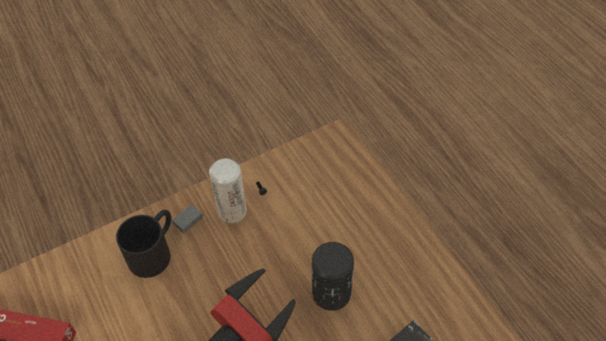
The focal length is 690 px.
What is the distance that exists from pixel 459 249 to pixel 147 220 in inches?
52.80

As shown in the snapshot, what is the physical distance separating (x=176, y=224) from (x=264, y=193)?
0.171 m

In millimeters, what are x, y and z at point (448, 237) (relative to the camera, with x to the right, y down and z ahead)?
(481, 222, 2285)

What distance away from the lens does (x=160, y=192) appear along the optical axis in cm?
240.9

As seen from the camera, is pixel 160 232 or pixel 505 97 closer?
pixel 160 232

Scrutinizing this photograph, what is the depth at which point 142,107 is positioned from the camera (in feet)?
8.658

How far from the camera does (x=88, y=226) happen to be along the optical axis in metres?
2.331

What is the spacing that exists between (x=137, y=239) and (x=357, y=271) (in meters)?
0.390

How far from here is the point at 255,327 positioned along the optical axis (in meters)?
1.036

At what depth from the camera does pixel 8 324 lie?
1.107 metres

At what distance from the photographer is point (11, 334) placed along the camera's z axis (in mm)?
1097

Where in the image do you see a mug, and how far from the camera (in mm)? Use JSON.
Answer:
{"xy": [142, 239], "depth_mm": 1228}

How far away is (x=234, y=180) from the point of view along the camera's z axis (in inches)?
45.45

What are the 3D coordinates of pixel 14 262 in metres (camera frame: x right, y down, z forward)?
(-0.940, 0.299, 2.257)

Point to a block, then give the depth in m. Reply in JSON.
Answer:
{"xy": [187, 218], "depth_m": 1.245}

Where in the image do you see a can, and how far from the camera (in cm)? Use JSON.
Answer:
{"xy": [228, 190], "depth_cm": 116.7}

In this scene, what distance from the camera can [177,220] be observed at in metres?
1.243

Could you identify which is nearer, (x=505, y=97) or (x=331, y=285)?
(x=331, y=285)

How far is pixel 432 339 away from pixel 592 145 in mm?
1677

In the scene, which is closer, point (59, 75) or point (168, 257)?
point (168, 257)
